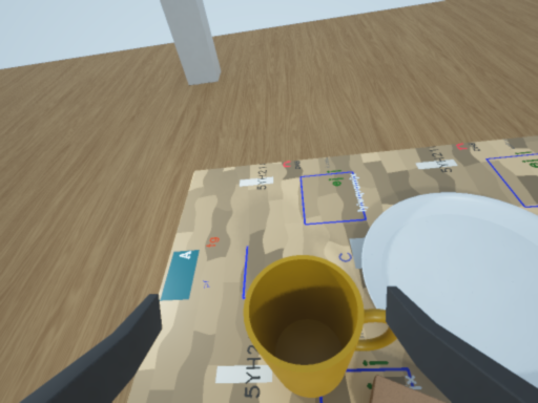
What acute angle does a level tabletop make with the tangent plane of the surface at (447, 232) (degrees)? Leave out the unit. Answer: 0
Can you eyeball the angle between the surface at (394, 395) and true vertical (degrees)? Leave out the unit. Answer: 90
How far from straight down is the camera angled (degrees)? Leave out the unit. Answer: 44
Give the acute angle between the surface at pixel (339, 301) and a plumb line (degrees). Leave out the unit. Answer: 3
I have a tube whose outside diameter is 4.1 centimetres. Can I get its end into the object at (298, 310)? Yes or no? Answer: Yes.
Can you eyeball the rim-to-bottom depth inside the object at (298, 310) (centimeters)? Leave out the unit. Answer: 11.0
